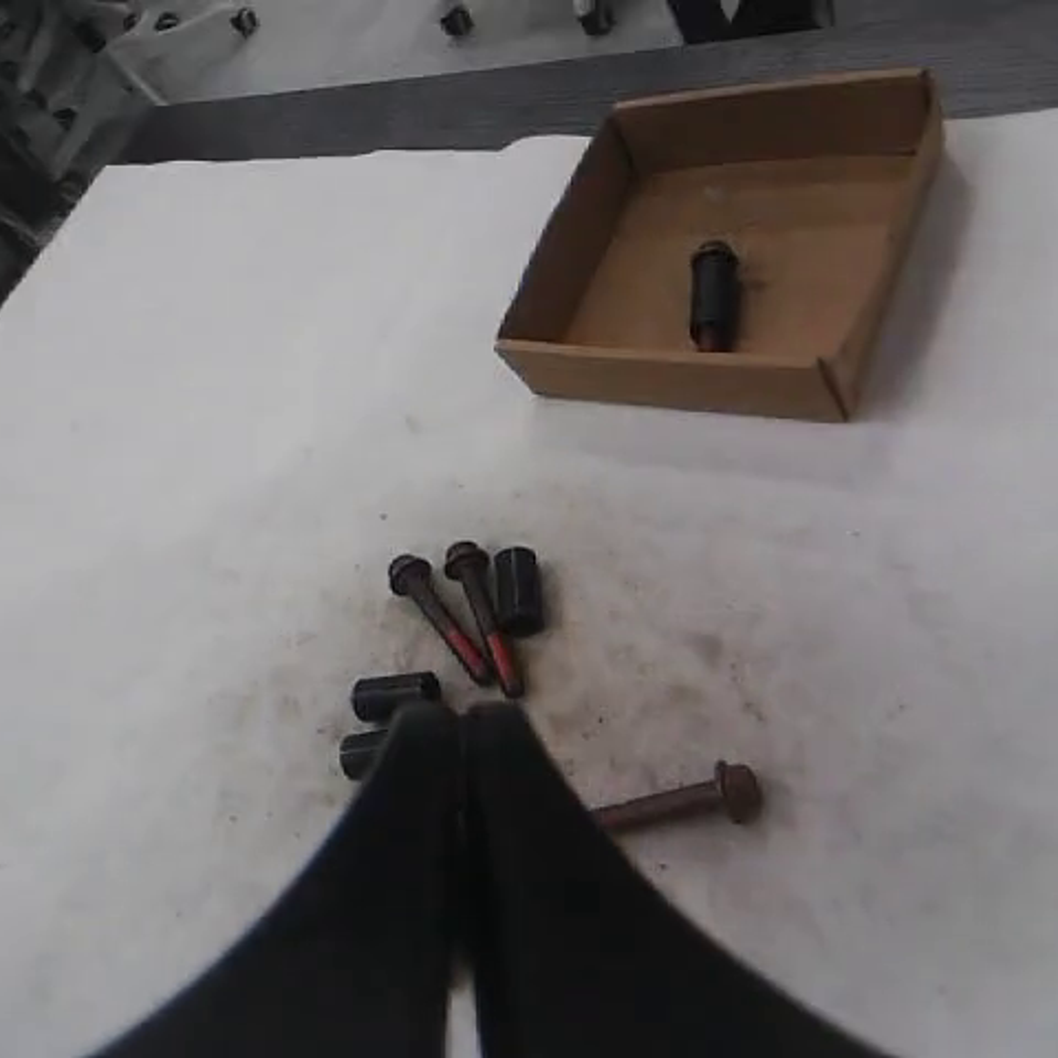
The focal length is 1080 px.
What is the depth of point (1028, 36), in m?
0.497
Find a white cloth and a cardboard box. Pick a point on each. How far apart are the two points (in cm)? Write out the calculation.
White cloth: at (54, 677), depth ~ 58.3 cm
Cardboard box: at (807, 175), depth ~ 51.2 cm
Difference across the image ~ 45.4 cm
Depth difference = 58.3 - 51.2 = 7.1 cm
Straight-line distance = sqrt(difference across the image**2 + depth difference**2) = sqrt(45.4**2 + 7.1**2) = 46.0 cm
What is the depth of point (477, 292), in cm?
58.7
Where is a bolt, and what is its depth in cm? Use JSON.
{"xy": [411, 583], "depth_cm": 48.1}
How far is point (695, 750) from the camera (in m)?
0.388
